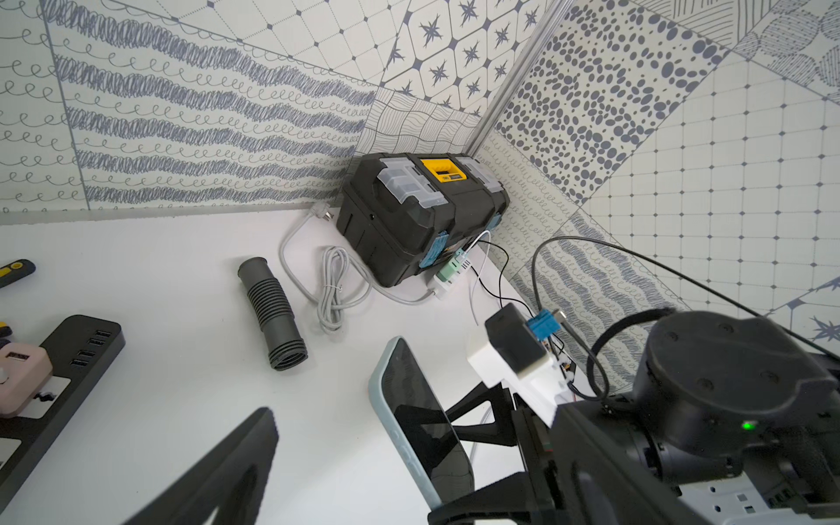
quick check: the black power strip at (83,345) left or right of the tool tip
left
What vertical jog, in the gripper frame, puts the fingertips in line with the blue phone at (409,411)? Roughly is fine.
11 cm down
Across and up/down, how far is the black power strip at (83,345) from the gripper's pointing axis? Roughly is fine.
34 cm to the left / 13 cm down
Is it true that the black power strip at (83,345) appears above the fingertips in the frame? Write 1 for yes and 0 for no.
1
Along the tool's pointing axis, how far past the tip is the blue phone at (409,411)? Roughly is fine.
9 cm
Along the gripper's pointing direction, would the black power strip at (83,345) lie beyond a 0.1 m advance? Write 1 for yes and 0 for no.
1
